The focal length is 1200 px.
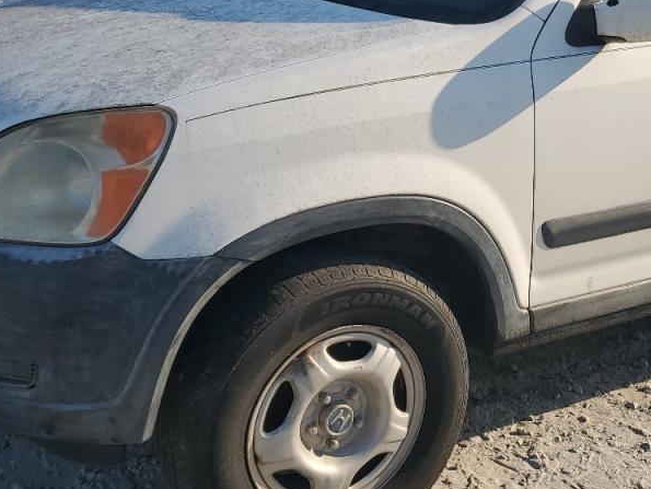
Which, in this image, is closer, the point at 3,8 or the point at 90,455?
the point at 90,455

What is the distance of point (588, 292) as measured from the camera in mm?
3222

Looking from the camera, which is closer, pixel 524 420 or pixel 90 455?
pixel 90 455

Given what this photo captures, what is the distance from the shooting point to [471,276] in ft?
9.97

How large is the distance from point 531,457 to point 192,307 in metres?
1.33

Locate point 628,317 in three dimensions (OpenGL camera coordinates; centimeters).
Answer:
(87, -21, -338)

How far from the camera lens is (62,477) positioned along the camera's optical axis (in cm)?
335

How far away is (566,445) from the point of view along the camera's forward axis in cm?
352

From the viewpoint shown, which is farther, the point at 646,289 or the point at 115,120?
the point at 646,289

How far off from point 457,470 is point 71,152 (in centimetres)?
147

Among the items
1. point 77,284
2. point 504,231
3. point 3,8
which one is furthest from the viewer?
point 3,8

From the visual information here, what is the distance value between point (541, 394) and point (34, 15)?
1.91 metres

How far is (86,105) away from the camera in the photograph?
2603mm

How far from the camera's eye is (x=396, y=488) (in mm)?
3017

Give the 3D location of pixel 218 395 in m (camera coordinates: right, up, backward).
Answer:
(-0.23, -0.33, -2.66)

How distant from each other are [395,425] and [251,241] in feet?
2.13

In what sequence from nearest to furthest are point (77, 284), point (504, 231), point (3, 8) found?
1. point (77, 284)
2. point (504, 231)
3. point (3, 8)

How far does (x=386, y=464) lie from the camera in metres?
2.99

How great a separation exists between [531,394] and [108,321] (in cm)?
173

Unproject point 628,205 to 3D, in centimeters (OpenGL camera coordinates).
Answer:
(82, 11, -318)

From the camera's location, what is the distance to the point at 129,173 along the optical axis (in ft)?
8.37

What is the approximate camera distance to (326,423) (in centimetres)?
289

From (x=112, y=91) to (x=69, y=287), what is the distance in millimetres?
441
